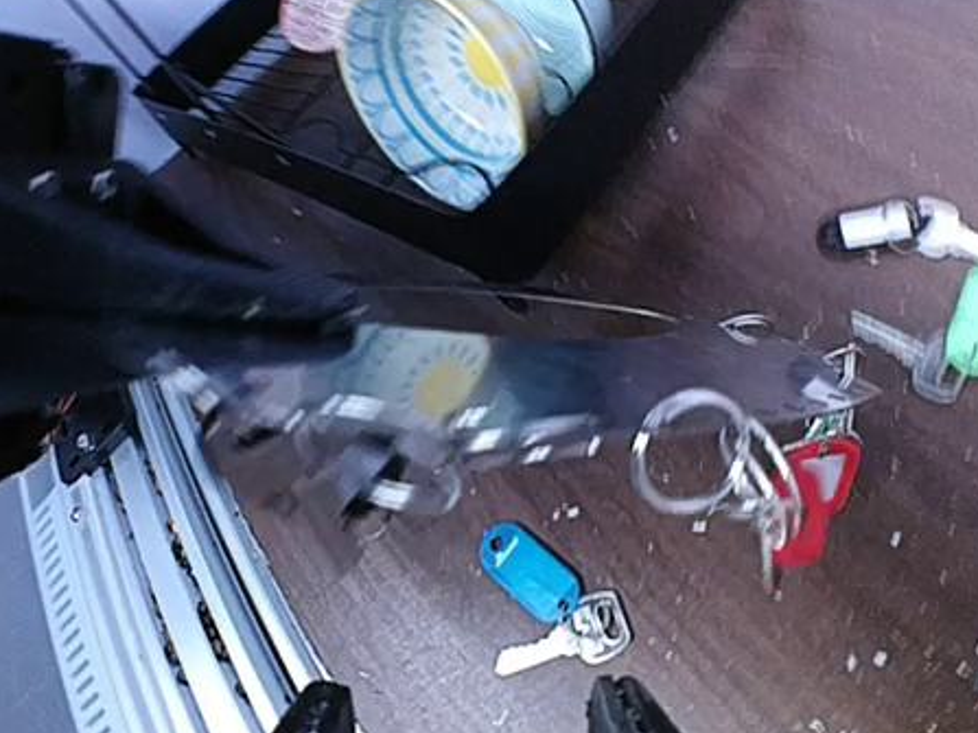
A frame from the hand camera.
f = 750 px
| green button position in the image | not in the image |
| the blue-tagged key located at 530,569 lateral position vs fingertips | 1.0 inches right |
